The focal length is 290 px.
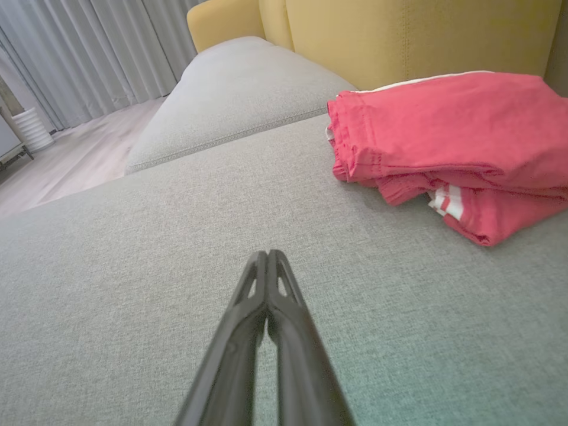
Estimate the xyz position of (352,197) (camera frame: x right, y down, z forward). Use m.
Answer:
(0.054, -0.012, 0.239)

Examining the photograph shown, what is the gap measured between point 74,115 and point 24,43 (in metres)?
0.81

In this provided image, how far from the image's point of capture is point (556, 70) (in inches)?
22.39

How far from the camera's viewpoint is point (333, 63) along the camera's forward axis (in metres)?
0.86

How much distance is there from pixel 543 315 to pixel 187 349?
18.9 centimetres

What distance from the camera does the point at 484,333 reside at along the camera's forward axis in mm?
143

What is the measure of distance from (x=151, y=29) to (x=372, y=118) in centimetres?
377.1

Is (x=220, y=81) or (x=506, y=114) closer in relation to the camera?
(x=506, y=114)

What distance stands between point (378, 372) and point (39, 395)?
198 millimetres

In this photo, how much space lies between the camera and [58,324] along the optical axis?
0.19 m

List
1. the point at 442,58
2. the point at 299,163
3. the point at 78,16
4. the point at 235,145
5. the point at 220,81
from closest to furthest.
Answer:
the point at 299,163 < the point at 235,145 < the point at 442,58 < the point at 220,81 < the point at 78,16

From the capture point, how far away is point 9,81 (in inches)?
111.17

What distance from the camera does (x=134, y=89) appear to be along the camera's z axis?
338.9 centimetres

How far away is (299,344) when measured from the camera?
63 millimetres

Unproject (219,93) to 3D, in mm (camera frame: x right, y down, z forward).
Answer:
(-166, -308, 765)

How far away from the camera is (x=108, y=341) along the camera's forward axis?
0.17 m

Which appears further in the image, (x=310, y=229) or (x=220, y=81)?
(x=220, y=81)

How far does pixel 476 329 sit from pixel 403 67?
53.8 centimetres

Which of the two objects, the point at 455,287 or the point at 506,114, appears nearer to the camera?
the point at 455,287

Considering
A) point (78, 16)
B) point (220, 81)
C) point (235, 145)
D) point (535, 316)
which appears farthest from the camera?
point (78, 16)

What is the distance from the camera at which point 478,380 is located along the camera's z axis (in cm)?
12.9

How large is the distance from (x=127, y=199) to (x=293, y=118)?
37.5cm

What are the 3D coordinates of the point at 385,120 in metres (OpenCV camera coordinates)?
(0.076, -0.069, 0.230)
